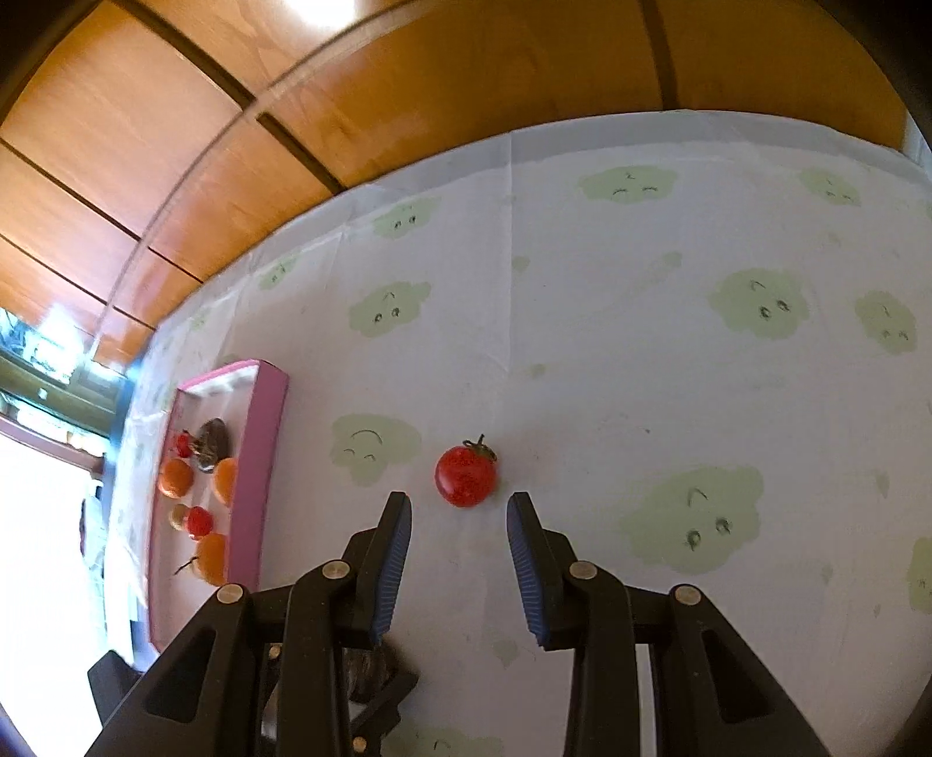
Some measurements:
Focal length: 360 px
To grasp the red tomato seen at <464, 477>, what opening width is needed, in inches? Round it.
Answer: 1
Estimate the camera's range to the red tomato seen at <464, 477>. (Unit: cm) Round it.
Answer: 16
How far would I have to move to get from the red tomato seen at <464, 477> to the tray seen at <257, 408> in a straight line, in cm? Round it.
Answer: 17
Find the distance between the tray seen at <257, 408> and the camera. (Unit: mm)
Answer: 229
